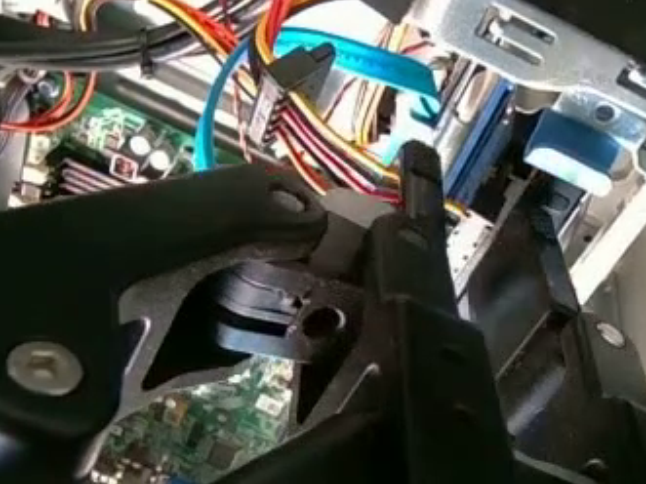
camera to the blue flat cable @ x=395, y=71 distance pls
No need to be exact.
19 centimeters

